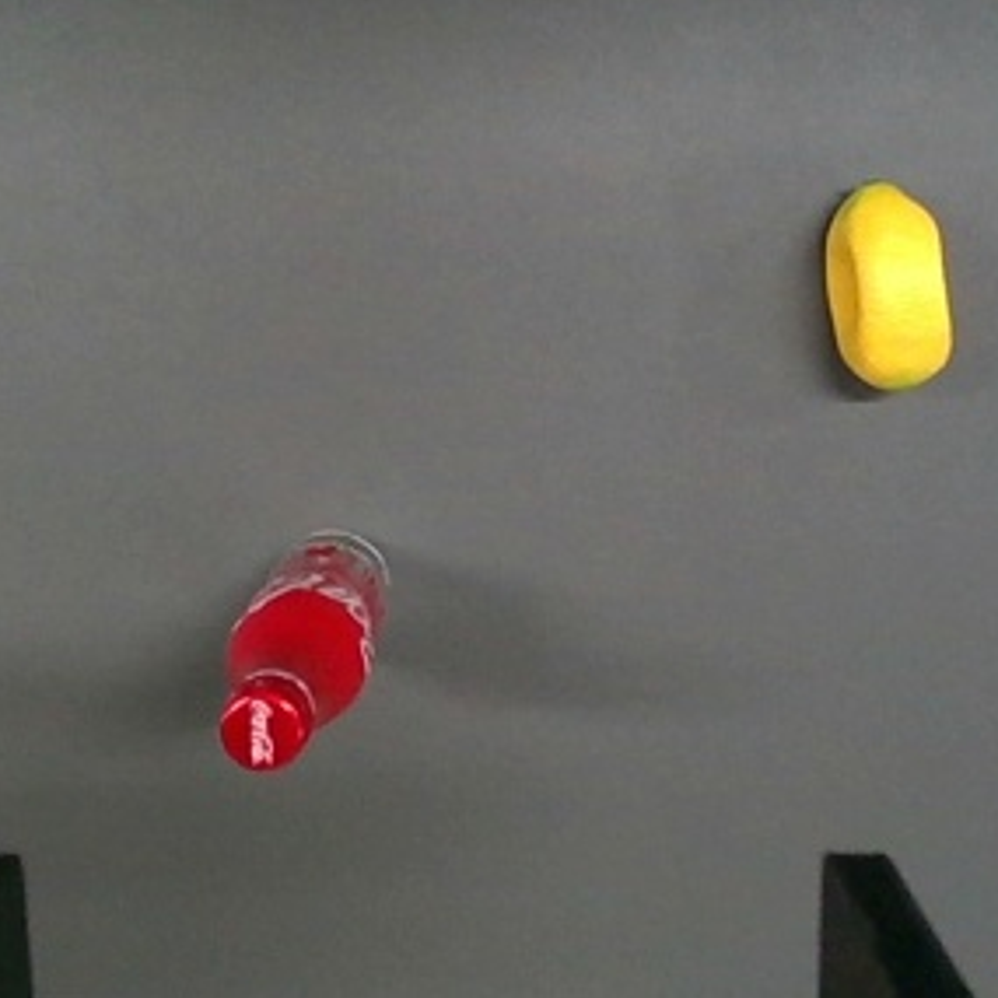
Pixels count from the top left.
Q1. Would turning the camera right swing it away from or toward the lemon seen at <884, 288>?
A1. Toward

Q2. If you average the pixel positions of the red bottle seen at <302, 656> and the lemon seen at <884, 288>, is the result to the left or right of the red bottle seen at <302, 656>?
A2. Right

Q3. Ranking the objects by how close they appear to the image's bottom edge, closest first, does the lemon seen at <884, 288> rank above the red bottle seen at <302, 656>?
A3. No

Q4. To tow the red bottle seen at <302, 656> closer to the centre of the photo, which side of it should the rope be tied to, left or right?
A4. Right

